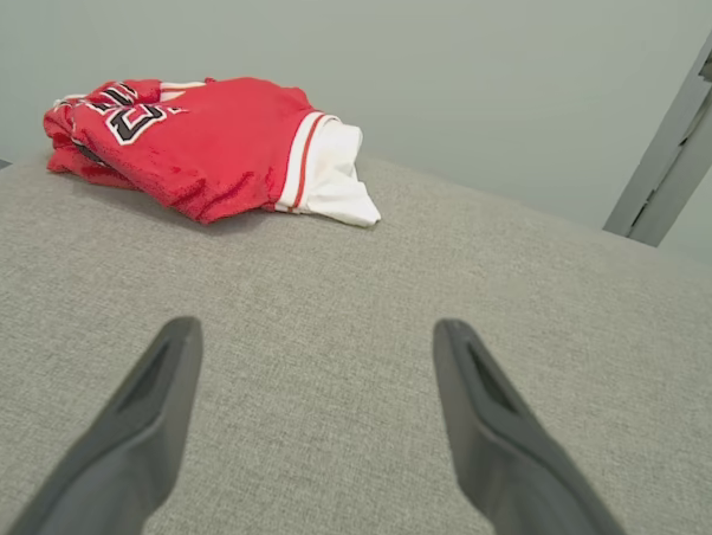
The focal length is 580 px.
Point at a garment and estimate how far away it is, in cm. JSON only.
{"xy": [222, 146], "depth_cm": 34.7}
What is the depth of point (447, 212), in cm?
41.6
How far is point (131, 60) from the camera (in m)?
0.811
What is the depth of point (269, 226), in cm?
34.6
